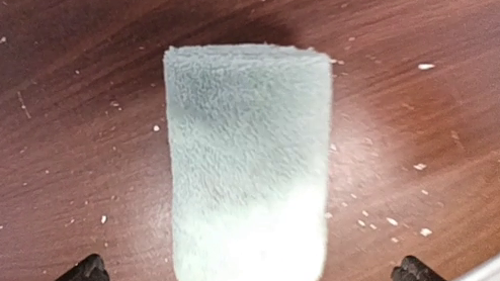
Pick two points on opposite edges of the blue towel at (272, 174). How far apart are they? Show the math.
Real size ≈ 7.2 cm
Opposite edges: (173, 178), (327, 173)
Size in pixels = √((327 − 173)² + (178 − 173)²) = 154 px
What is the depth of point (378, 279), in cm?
21.3
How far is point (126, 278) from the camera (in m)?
0.204
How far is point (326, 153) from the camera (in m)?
0.152
